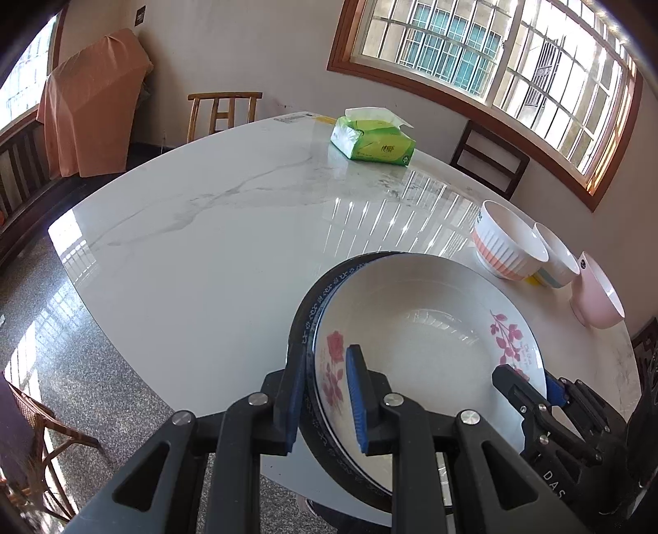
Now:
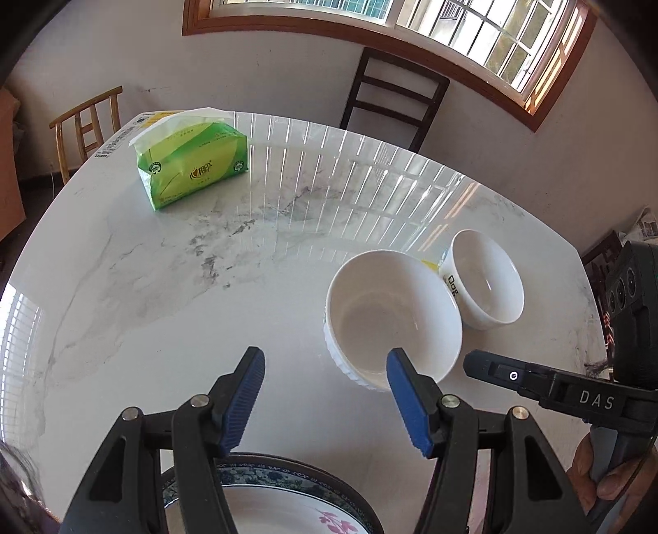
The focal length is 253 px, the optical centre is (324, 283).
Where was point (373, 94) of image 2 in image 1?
[469, 161]
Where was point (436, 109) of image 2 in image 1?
[517, 183]
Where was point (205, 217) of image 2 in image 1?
[386, 175]
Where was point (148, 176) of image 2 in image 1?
[355, 134]
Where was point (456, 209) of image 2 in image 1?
hidden
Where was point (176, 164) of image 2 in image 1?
[374, 137]
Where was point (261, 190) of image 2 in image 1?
[419, 177]
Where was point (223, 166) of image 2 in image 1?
[398, 154]
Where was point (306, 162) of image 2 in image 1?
[441, 176]
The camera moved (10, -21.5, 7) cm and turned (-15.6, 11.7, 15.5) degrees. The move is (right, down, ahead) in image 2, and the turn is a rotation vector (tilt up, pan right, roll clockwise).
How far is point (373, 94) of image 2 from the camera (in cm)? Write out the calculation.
In image 1: (469, 161)
Lens distortion: too large to triangulate
Depth by eye ≈ 73.9 cm
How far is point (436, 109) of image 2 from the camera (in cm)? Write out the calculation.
In image 1: (517, 183)
Lens distortion: too large to triangulate
Depth by eye ≈ 73.4 cm
